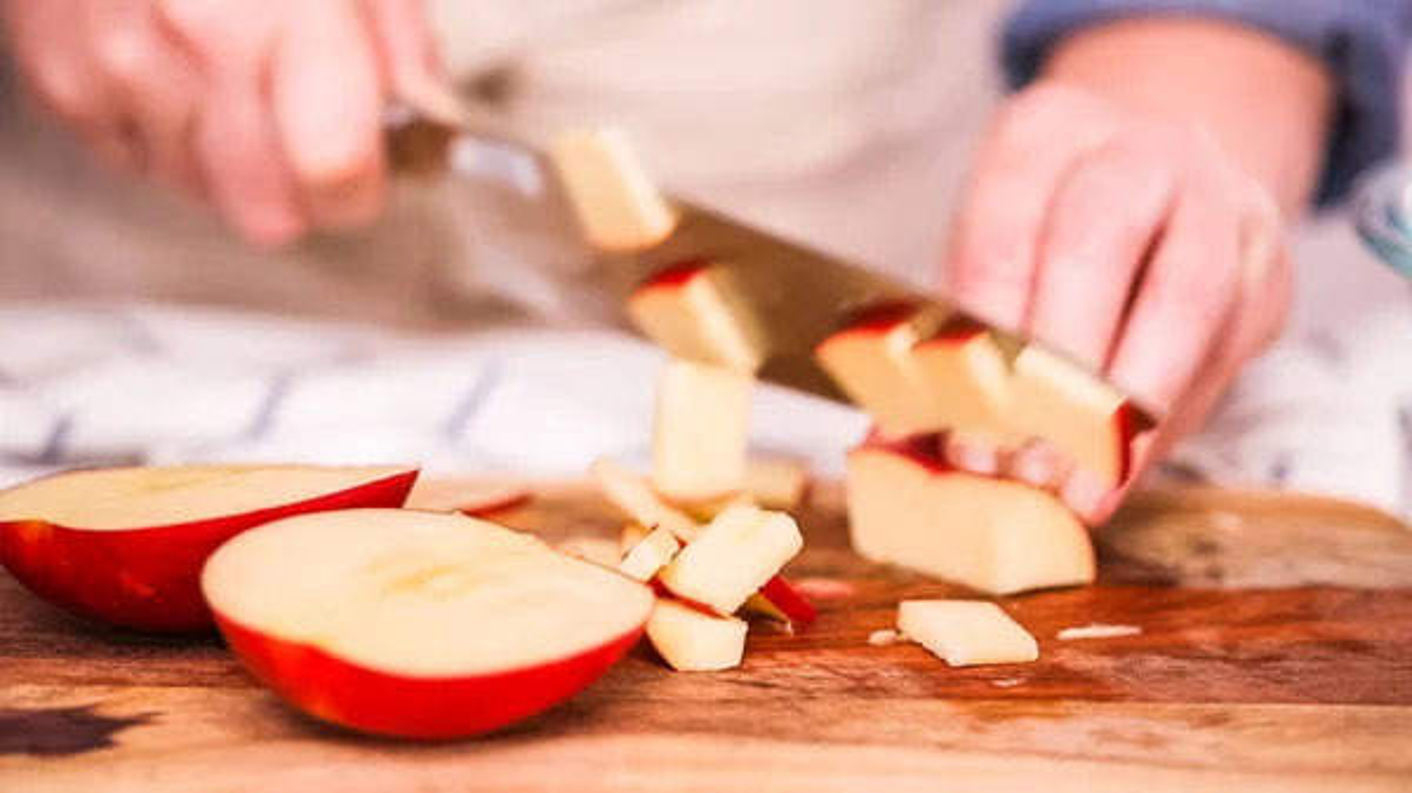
[INFO] distant one of the knife near (669,238), the apple slice near (417,622): knife
[INFO] the apple slice near (417,622) estimated length (centimetres): 7.4
